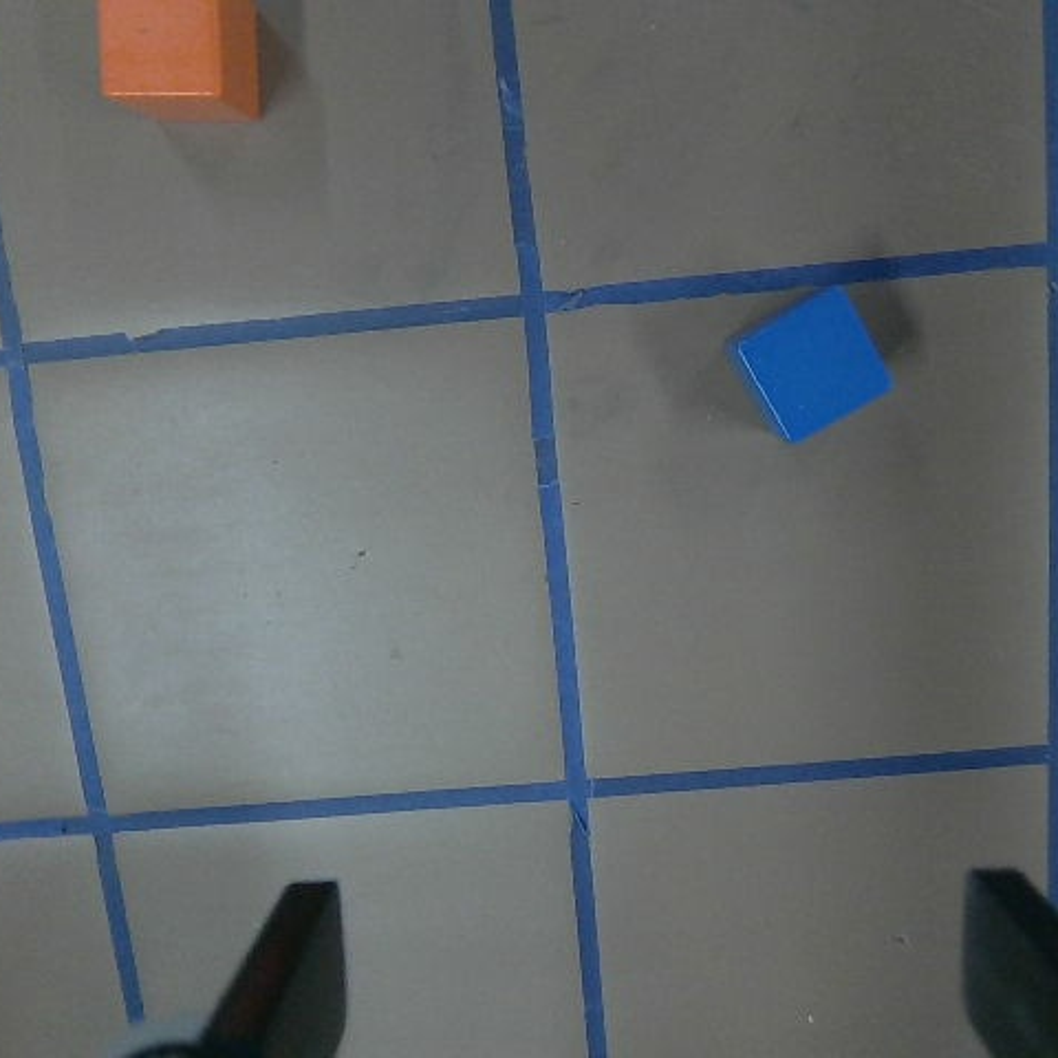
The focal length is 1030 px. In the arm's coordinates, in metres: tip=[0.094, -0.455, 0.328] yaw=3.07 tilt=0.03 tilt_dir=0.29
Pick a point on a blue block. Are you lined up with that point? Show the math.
Blue block: at (814, 369)
Going straight down, the gripper lands at: (619, 563)
Error right in the picture ≈ 0.081 m
Error up in the picture ≈ 0.089 m
Picture right, in the arm's axes = (cos(yaw), sin(yaw)) = (cos(3.07), sin(3.07)) = (-0.997, 0.072)
Picture up, in the arm's axes = (-sin(yaw), cos(yaw)) = (-0.072, -0.997)
Move = error right · picture right + error up · picture up = 0.081 · (-0.997, 0.072) + 0.089 · (-0.072, -0.997) = (-0.087, -0.083) m
Target = tip + move = (0.094, -0.455) + (-0.087, -0.083) = (0.007, -0.538) m
Distance to move = √((-0.087)² + (-0.083)²) = 0.120 m
Lined up (within 0.02 m)? 0.120 ≥ 0.02, so no
